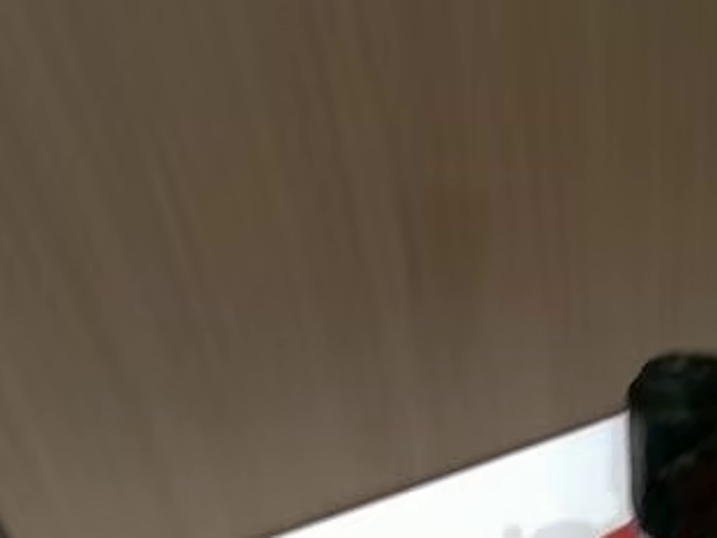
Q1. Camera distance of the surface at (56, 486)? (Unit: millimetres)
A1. 449 millimetres

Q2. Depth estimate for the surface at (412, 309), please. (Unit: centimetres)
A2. 47.9 centimetres

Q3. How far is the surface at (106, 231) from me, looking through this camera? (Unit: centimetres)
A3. 41.6 centimetres

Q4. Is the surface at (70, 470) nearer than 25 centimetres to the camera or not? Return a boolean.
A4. false

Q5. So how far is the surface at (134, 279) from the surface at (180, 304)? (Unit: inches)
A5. 1.0 inches

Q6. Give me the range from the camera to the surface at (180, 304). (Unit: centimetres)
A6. 43.8 centimetres

